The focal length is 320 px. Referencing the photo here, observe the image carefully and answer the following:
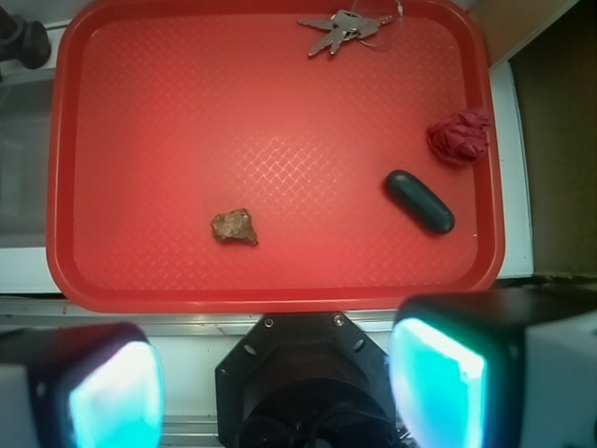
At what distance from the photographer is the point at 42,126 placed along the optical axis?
0.919ft

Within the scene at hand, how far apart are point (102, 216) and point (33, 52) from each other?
7.06 inches

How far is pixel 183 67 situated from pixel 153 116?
5.5 centimetres

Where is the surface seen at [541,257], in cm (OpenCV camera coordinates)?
(23.9, 3.2, 30.6)

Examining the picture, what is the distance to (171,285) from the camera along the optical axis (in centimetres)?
27.7

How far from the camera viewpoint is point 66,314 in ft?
0.884

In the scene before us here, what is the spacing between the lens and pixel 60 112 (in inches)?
10.45

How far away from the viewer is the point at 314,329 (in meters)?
0.272

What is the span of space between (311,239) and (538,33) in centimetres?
25.6

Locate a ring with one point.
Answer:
(343, 28)

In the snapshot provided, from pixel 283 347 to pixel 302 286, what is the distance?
0.055m

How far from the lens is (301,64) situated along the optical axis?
30.3 cm

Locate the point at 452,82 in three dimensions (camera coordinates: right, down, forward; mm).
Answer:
(154, -142, 316)

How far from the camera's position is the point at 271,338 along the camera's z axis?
26.9 cm

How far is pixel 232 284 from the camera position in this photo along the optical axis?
28.1 centimetres
